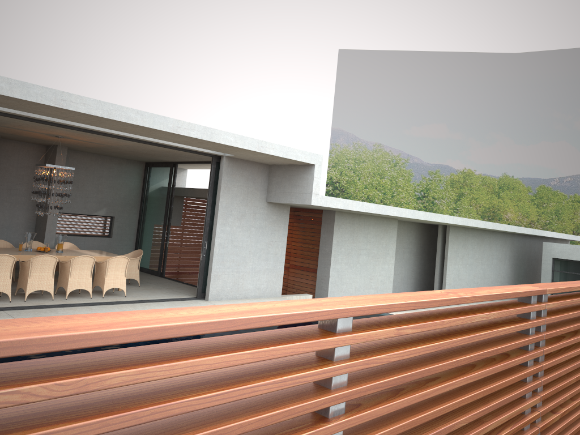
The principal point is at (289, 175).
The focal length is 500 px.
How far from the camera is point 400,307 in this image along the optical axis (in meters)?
1.75

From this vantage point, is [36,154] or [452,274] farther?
[452,274]

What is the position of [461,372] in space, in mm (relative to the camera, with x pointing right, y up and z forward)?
(757, -867, 2204)

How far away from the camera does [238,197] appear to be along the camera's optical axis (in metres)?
11.7

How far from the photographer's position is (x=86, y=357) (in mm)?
1074

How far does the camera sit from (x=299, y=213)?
15562mm

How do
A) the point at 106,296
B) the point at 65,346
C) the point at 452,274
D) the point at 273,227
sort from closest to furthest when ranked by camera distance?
the point at 65,346
the point at 106,296
the point at 273,227
the point at 452,274

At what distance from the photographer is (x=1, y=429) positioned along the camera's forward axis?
2.93 ft

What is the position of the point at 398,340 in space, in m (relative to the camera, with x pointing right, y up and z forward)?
(0.42, -0.64, 1.93)

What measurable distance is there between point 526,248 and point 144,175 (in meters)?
19.5

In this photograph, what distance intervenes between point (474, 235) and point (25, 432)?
70.9 ft

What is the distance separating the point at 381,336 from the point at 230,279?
10.2 m

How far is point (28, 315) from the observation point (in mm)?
8215

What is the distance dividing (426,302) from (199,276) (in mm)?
9823

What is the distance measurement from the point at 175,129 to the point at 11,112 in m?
2.64

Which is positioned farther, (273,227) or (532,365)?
(273,227)

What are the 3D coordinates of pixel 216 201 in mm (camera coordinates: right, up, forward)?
(-1681, -601, 11384)

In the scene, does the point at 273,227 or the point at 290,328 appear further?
the point at 273,227

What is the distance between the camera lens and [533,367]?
2756 mm

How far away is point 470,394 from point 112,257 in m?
10.0

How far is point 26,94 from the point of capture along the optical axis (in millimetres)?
6990

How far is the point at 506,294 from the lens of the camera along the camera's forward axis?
8.03 feet

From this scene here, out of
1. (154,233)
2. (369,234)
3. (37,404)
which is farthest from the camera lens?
(369,234)
